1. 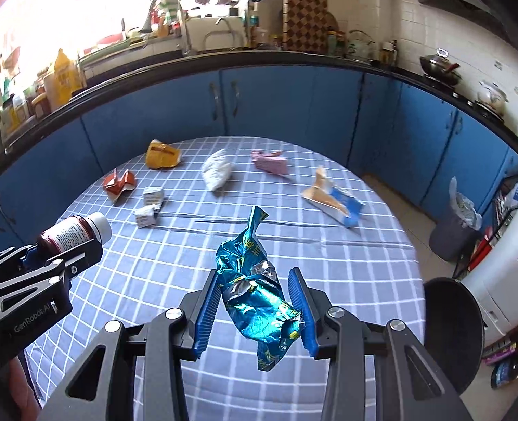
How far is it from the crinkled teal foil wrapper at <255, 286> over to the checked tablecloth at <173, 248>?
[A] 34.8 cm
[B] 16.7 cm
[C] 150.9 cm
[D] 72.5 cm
[B] 16.7 cm

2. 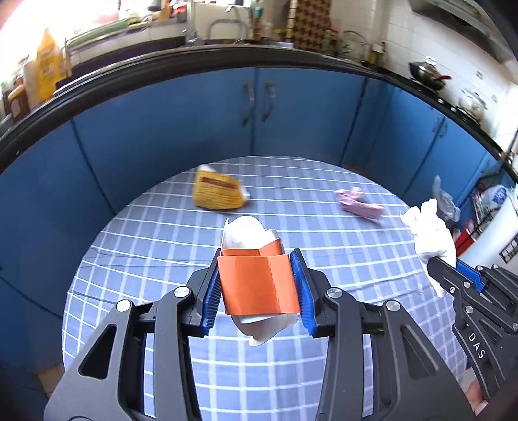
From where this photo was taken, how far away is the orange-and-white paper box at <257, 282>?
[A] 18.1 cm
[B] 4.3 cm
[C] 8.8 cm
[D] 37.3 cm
[C] 8.8 cm

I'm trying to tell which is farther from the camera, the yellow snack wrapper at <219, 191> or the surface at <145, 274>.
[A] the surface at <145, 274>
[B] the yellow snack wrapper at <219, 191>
[B] the yellow snack wrapper at <219, 191>

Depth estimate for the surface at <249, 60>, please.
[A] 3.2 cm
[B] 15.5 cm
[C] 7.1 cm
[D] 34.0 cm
[D] 34.0 cm

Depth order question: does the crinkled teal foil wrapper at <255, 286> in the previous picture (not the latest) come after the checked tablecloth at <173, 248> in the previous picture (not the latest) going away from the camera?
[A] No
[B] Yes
[A] No

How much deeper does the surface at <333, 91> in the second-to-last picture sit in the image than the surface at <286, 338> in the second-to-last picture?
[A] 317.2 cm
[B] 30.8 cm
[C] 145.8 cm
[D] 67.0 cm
[D] 67.0 cm

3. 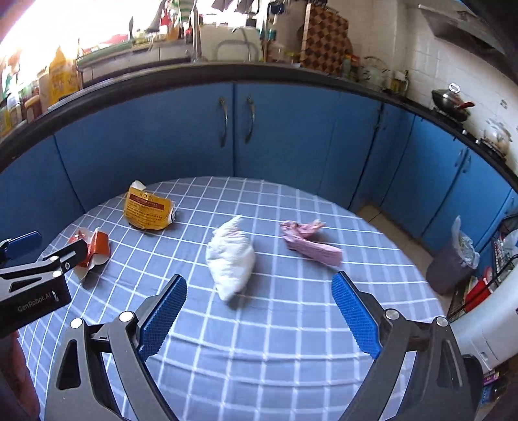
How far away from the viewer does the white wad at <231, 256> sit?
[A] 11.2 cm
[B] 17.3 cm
[B] 17.3 cm

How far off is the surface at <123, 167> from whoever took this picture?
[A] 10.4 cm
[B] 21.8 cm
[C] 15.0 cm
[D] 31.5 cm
[D] 31.5 cm

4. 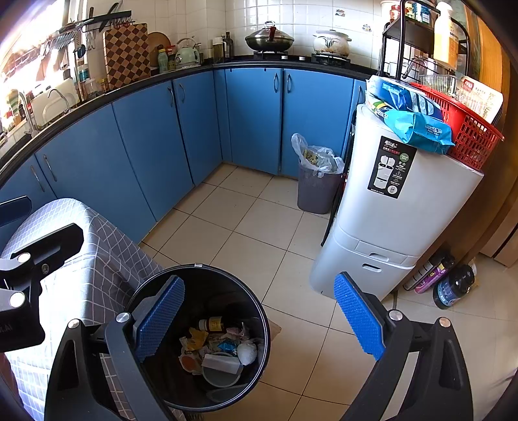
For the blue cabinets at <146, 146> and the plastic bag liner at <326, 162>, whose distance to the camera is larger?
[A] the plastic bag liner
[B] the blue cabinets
[A] the plastic bag liner

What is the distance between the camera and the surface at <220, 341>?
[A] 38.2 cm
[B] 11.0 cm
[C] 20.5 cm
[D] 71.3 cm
[A] 38.2 cm

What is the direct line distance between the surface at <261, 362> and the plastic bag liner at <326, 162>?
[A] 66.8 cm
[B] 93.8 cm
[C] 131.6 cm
[B] 93.8 cm

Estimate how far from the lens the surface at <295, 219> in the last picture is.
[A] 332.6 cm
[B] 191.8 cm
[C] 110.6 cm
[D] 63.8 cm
[C] 110.6 cm

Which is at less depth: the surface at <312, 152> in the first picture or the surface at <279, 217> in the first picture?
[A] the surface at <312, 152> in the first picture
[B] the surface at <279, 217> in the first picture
[B] the surface at <279, 217> in the first picture

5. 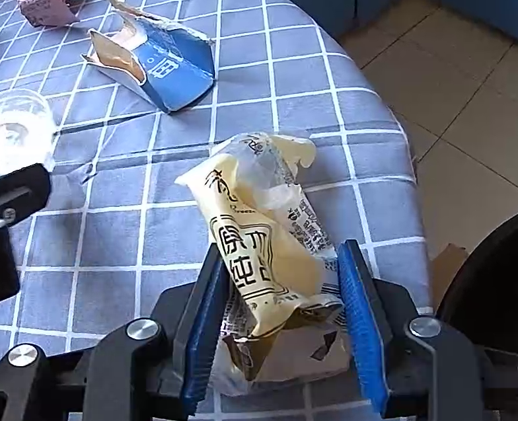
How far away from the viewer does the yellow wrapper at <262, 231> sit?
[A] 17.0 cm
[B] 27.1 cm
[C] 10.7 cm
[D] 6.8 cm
[C] 10.7 cm

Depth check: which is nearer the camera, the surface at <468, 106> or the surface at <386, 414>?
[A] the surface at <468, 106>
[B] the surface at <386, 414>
[B] the surface at <386, 414>

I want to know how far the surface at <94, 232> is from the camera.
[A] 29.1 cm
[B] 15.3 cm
[B] 15.3 cm

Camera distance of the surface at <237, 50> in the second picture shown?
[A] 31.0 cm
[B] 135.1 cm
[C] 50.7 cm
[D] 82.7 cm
[A] 31.0 cm

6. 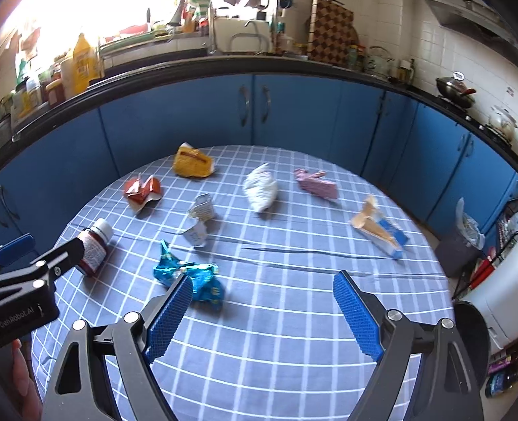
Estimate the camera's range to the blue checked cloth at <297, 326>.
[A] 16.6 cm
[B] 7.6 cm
[A] 16.6 cm

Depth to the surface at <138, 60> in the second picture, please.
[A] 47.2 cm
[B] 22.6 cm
[B] 22.6 cm

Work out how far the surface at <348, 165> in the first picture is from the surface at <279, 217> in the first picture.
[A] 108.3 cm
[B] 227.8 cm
[A] 108.3 cm

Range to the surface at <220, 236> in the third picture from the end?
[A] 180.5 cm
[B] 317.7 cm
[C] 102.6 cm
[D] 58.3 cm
[C] 102.6 cm

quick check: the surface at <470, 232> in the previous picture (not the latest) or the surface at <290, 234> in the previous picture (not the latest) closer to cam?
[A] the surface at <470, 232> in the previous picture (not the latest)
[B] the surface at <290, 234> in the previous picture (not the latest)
[B] the surface at <290, 234> in the previous picture (not the latest)

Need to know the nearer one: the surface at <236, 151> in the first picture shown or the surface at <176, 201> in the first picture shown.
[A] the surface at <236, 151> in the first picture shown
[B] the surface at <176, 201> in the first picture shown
[B] the surface at <176, 201> in the first picture shown

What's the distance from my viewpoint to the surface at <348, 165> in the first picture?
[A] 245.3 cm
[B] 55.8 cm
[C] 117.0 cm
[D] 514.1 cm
[C] 117.0 cm

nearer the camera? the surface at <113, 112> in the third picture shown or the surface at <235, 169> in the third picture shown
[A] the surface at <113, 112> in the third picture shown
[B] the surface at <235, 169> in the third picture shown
[A] the surface at <113, 112> in the third picture shown

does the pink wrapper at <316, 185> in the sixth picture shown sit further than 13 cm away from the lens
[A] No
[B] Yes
[B] Yes

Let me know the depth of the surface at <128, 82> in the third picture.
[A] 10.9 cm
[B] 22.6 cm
[B] 22.6 cm

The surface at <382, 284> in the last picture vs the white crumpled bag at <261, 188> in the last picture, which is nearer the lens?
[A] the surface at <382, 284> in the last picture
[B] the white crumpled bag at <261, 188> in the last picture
[A] the surface at <382, 284> in the last picture

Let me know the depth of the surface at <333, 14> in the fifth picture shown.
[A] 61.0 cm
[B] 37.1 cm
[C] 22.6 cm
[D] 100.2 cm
[D] 100.2 cm

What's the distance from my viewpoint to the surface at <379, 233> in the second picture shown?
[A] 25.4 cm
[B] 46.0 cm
[A] 25.4 cm

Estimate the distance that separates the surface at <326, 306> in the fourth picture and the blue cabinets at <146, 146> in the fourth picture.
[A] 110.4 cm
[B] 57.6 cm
[A] 110.4 cm

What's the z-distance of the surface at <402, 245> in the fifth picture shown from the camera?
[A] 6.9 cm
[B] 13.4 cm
[B] 13.4 cm

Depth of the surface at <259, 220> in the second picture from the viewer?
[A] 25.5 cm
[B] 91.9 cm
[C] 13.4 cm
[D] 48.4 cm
[A] 25.5 cm

